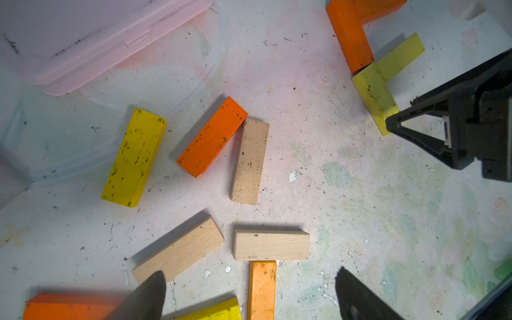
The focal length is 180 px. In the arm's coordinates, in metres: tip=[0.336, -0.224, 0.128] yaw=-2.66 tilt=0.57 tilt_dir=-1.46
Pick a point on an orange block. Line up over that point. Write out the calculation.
Orange block: at (201, 151)
Going straight down, the gripper lands at: (228, 223)
Offset right in the picture: about -0.030 m
Offset up in the picture: about 0.075 m
Picture right, in the arm's axes = (cos(yaw), sin(yaw)) = (cos(-2.66), sin(-2.66)) = (-0.886, -0.463)
Picture up, in the arm's axes = (-sin(yaw), cos(yaw)) = (0.463, -0.886)
Move = offset right * picture right + offset up * picture up = -0.030 * (-0.886, -0.463) + 0.075 * (0.463, -0.886) = (0.061, -0.053) m
Target = tip + move = (0.336, -0.224) + (0.061, -0.053) = (0.397, -0.277) m
Distance to move = sqrt(0.061^2 + (-0.053)^2) = 0.081 m
Lined up before moving (within 0.02 m)? 0.081 >= 0.02, so no
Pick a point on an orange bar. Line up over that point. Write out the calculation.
Orange bar: at (342, 12)
Going straight down, the gripper lands at: (228, 223)
Offset right in the picture: about 0.140 m
Offset up in the picture: about 0.246 m
Picture right, in the arm's axes = (cos(yaw), sin(yaw)) = (cos(-2.66), sin(-2.66)) = (-0.886, -0.463)
Picture up, in the arm's axes = (-sin(yaw), cos(yaw)) = (0.463, -0.886)
Move = offset right * picture right + offset up * picture up = 0.140 * (-0.886, -0.463) + 0.246 * (0.463, -0.886) = (-0.010, -0.283) m
Target = tip + move = (0.336, -0.224) + (-0.010, -0.283) = (0.326, -0.507) m
Distance to move = sqrt((-0.010)^2 + (-0.283)^2) = 0.283 m
Lined up before moving (within 0.02 m)? 0.283 >= 0.02, so no
